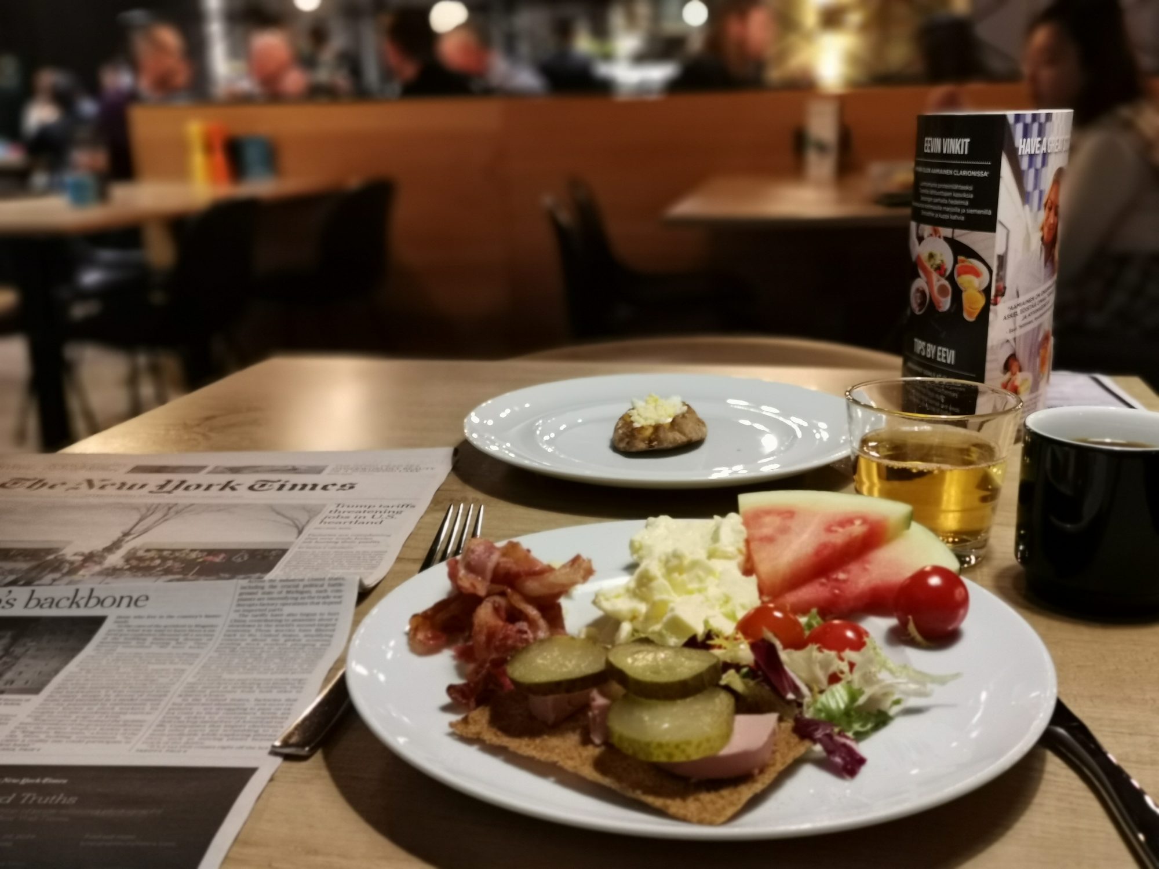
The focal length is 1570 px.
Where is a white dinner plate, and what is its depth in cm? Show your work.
Location: (798, 799)
Endpoints: (352, 695), (1042, 730)
Span in pixels = √((1042 − 352)² + (730 − 695)²) = 691 px
Real span ≈ 25.8 cm
Depth = focal length × real span / span in pixels = 1570 × 25.8 / 691 = 58.6 cm
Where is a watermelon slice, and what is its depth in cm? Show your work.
Location: (871, 577)
Endpoints: (793, 612), (943, 544)
Span in pixels = √((943 − 793)² + (612 − 544)²) = 165 px
Real span ≈ 7.2 cm
Depth = focal length × real span / span in pixels = 1570 × 7.2 / 165 = 68.5 cm
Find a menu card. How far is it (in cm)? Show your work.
Location: (986, 249)
Endpoints: (977, 409), (993, 112)
Span in pixels = √((993 − 977)² + (409 − 112)²) = 297 px
Real span ≈ 15.7 cm
Depth = focal length × real span / span in pixels = 1570 × 15.7 / 297 = 83.0 cm
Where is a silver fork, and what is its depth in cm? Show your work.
Location: (337, 687)
Endpoints: (286, 756), (478, 504)
Span in pixels = √((478 − 286)² + (756 − 504)²) = 317 px
Real span ≈ 12.8 cm
Depth = focal length × real span / span in pixels = 1570 × 12.8 / 317 = 63.4 cm
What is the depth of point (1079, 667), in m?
0.659
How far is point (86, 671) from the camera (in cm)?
66.8
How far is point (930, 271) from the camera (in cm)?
85.3
